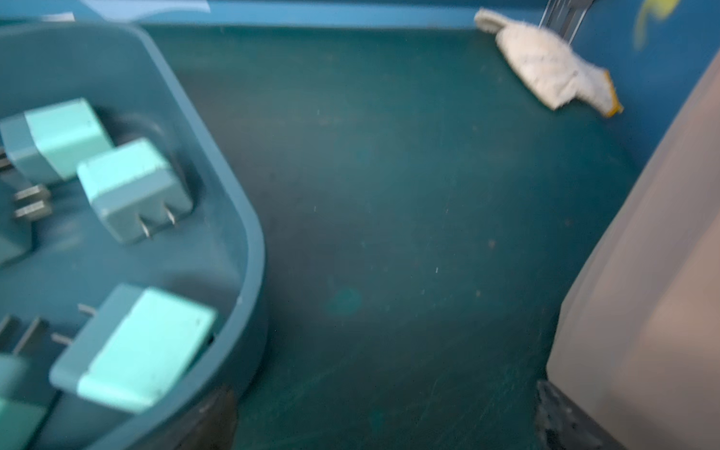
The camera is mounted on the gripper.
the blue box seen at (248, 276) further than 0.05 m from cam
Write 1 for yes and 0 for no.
1
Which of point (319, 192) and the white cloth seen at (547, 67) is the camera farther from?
white cloth seen at (547, 67)
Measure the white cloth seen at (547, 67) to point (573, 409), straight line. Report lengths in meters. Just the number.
0.343
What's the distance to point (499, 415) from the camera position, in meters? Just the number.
0.148
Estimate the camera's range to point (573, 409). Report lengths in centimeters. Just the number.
8.2
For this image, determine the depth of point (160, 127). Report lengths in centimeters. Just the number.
24.9
